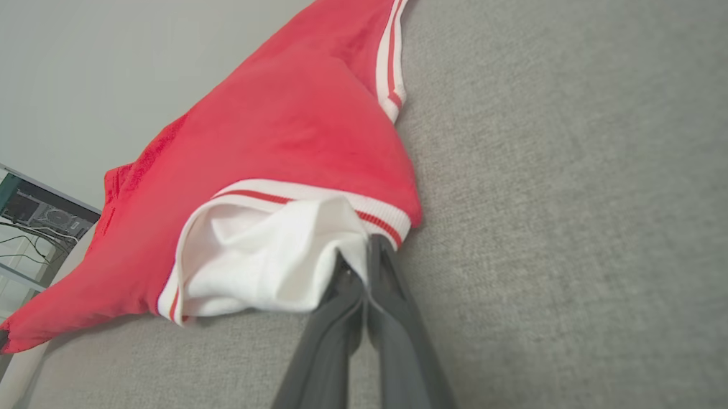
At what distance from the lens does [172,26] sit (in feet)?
1.868

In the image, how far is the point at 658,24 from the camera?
10.4 cm

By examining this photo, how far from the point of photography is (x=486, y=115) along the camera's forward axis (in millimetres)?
126

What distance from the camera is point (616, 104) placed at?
0.098 m

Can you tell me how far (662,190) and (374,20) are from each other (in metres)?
0.186

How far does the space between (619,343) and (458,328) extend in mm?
35

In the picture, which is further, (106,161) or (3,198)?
(3,198)

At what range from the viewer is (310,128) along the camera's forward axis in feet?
0.513

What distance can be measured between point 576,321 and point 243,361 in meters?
0.118

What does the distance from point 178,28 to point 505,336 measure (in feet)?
2.206

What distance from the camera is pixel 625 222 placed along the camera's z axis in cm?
8.1

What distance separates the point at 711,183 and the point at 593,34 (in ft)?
0.221

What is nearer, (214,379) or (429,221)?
(429,221)

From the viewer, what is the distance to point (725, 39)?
8.9 centimetres

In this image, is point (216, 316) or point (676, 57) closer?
point (676, 57)

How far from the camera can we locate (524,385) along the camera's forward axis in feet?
0.252

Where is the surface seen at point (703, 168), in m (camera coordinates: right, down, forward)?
(0.076, -0.008, 0.077)

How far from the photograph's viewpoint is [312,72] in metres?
0.180

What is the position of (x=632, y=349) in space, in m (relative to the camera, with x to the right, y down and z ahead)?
(0.054, 0.029, 0.069)

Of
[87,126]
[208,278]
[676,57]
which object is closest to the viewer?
[676,57]

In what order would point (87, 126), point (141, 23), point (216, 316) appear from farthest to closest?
point (87, 126) → point (141, 23) → point (216, 316)

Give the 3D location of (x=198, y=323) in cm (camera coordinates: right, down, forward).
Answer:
(-8.3, 6.0, 17.3)

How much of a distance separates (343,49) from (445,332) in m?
0.171
